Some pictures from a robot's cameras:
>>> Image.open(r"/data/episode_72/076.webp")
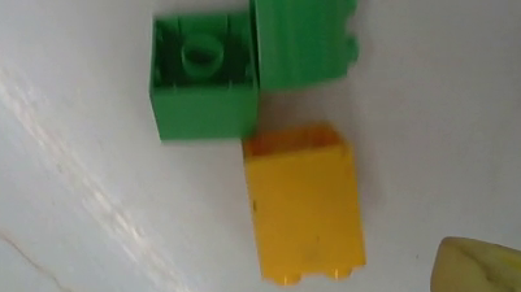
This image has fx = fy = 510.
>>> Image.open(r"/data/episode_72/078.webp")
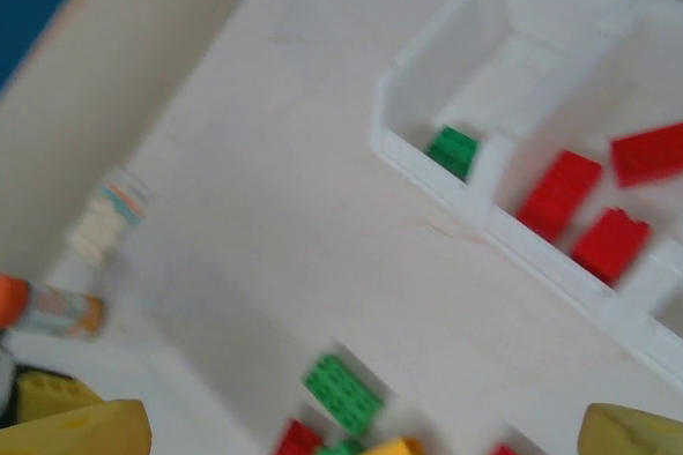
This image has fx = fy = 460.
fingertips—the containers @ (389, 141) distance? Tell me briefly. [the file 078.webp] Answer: That's about 320 millimetres.
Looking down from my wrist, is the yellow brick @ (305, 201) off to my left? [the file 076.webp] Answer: no
